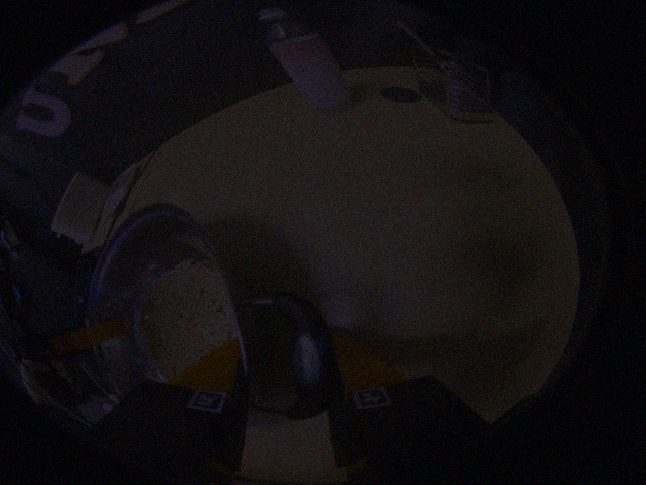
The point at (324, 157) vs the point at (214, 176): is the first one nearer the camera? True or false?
true
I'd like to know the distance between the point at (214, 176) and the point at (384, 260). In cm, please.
24.3 cm
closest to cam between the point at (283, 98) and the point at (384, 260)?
the point at (384, 260)
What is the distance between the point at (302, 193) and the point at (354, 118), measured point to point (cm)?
13.2 cm
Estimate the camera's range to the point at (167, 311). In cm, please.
18.8 cm
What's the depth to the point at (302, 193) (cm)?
20.0 cm
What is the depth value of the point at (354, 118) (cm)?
22.0 cm
